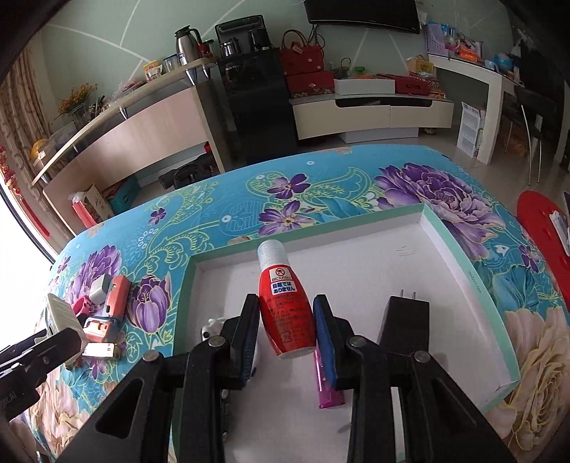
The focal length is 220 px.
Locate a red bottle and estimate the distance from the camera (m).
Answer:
[287, 313], 0.109 m

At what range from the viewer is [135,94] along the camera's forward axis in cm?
60.1

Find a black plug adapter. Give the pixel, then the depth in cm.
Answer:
[404,321], 14.6 cm

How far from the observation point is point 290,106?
1.05 metres

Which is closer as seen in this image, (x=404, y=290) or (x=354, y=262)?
(x=404, y=290)

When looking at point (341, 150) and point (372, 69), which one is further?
point (372, 69)

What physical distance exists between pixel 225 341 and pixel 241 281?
16.3 centimetres

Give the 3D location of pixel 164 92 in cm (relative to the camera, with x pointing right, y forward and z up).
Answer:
(-85.3, 109.2, 108.4)

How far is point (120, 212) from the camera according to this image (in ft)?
4.25

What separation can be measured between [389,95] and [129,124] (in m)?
1.73

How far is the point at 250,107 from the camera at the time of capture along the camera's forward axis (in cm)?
102.2

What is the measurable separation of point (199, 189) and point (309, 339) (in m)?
0.37

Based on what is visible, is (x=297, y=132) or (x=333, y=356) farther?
(x=297, y=132)

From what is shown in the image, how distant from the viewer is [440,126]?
1.21 m

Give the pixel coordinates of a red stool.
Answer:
(542, 224)

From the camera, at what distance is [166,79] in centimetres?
65.1

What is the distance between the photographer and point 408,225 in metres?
0.24

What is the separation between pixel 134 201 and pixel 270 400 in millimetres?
1811

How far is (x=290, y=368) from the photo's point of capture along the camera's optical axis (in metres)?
0.17

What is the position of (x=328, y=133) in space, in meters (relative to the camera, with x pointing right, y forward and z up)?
(0.280, 1.217, 0.700)
